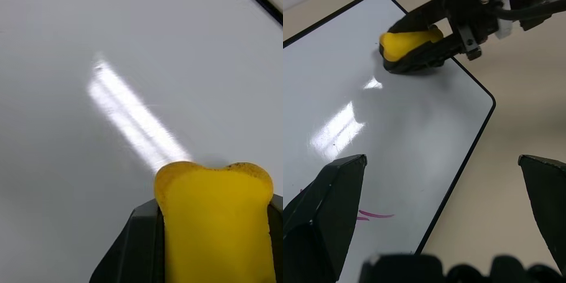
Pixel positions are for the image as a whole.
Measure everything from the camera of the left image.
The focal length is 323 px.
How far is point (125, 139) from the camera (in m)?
0.12
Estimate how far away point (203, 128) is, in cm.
11.9
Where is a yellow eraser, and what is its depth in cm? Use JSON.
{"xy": [217, 261], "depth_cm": 7.1}
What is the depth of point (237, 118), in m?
0.12
